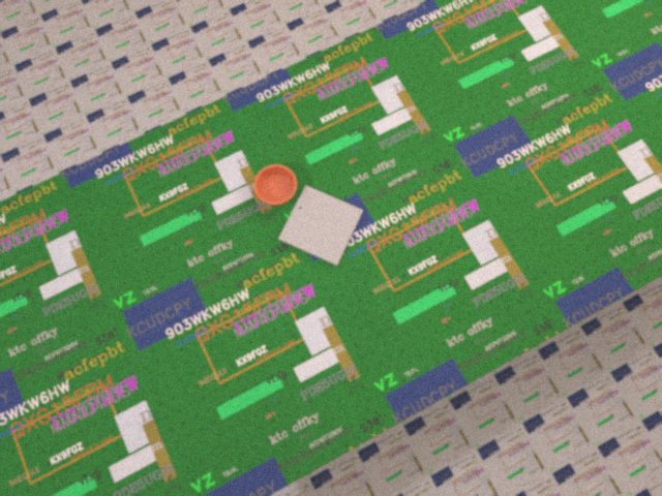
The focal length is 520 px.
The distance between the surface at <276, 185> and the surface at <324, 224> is 13 centimeters.
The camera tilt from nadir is 15 deg.
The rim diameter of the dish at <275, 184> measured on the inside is 8 centimeters.
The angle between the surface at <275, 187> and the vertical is 90 deg.
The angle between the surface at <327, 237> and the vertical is 90 deg.
